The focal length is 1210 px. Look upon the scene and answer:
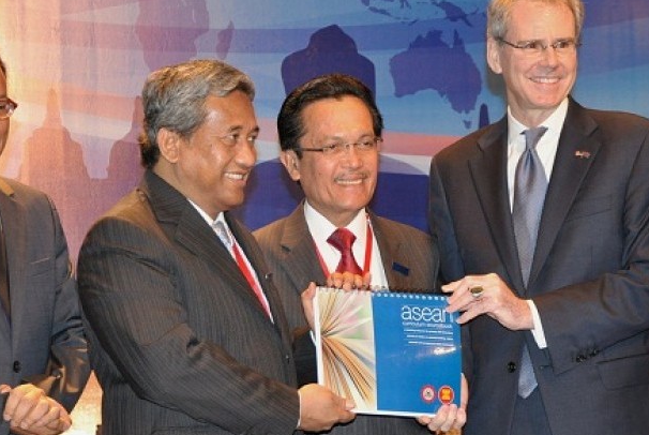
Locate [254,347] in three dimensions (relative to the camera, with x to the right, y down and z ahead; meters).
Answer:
(-0.17, 0.31, 2.86)

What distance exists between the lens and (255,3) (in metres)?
5.23

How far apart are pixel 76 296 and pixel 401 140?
232 cm

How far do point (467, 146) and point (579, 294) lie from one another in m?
0.61

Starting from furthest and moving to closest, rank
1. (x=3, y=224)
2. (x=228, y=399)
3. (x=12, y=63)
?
(x=12, y=63), (x=3, y=224), (x=228, y=399)

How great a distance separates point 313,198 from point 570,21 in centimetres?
89

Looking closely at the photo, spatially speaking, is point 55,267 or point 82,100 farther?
point 82,100

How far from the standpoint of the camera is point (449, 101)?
5.38 metres

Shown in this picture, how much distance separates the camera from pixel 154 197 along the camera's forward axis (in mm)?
2941

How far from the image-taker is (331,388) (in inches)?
118

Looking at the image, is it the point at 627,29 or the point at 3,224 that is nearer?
the point at 3,224

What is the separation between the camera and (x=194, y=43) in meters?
5.18

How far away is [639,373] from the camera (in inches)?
128

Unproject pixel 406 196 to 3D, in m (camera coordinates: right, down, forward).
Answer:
(0.36, -0.09, 5.35)

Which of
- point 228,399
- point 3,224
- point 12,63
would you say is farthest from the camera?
point 12,63

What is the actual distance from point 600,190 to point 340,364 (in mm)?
863

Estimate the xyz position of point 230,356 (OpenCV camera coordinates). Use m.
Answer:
(-0.22, 0.32, 2.80)

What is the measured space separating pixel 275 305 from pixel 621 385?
0.96m

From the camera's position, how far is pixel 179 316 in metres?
2.75

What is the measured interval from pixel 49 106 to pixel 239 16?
2.95 feet

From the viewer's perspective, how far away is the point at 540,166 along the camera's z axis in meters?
3.36

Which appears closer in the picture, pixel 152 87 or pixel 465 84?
pixel 152 87

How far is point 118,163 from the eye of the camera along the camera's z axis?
201 inches
